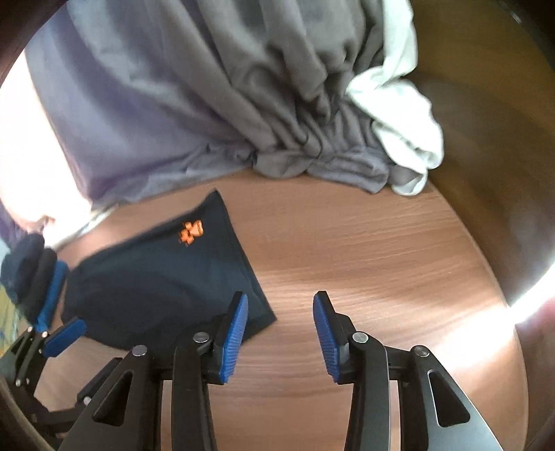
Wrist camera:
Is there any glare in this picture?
Yes, there is a bright patch of glare at the right side of the wooden surface.
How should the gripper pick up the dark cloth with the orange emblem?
Pinch a corner gently and lift slowly.
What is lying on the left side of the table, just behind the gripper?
It is a piece of dark fabric with a small orange emblem on it.
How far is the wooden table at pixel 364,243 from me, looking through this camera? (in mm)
231
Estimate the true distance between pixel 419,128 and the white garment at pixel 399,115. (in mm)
33
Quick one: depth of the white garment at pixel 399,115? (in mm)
218
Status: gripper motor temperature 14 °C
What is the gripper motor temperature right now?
14 °C
